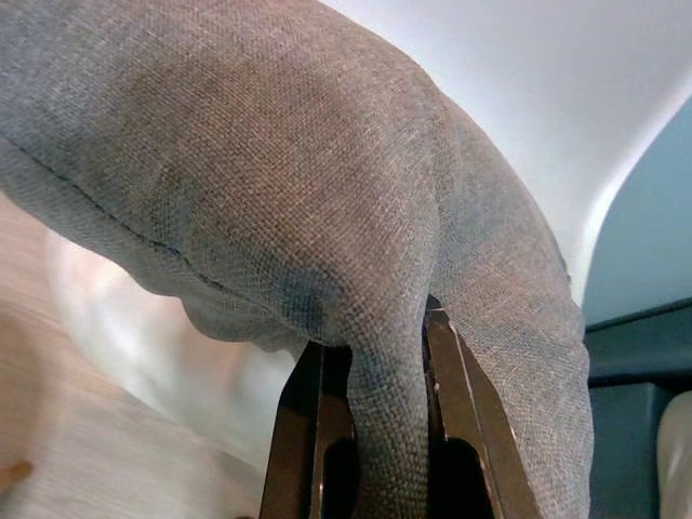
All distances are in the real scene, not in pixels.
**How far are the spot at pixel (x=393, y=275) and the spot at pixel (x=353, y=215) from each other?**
It comes to 1.2 cm.

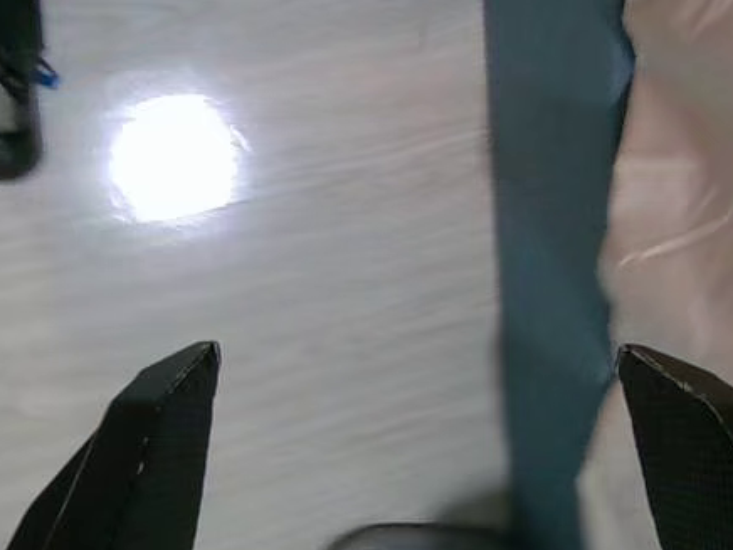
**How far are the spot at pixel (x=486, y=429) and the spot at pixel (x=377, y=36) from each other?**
It comes to 46.8 cm.

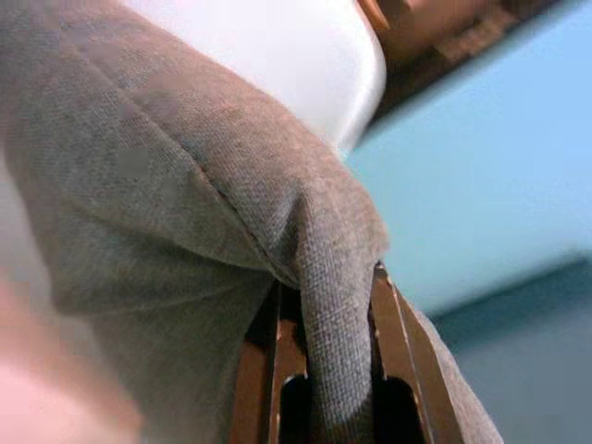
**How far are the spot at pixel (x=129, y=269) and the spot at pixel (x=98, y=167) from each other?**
It comes to 3.3 cm.

